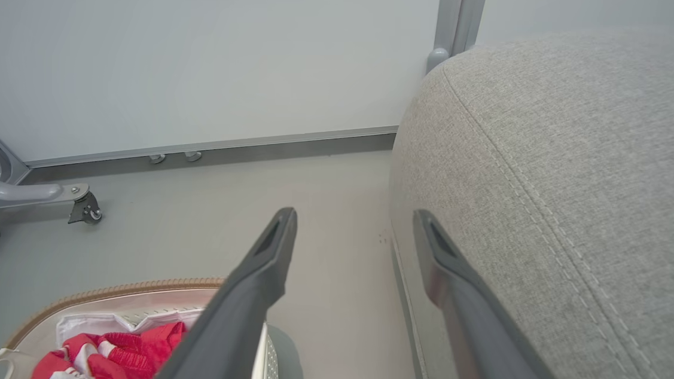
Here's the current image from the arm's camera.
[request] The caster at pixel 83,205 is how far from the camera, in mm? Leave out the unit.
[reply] 594
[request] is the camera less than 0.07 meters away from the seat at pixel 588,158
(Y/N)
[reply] N
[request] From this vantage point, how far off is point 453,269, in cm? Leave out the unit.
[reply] 7.8
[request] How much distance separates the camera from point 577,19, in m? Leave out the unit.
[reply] 0.502
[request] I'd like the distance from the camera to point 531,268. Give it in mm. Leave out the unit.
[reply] 145
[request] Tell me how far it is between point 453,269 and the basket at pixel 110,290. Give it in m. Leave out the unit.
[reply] 0.404
